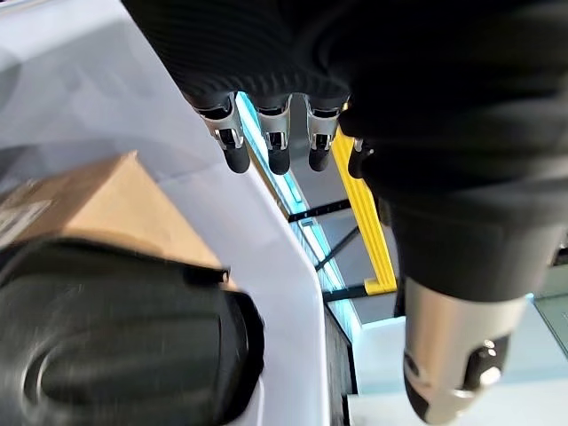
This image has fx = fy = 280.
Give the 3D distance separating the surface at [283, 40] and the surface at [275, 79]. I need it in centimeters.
1.8 centimeters
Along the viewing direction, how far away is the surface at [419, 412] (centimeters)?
8.4 centimeters
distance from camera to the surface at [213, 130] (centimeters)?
15.3 centimeters
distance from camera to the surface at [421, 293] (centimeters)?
6.5 centimeters
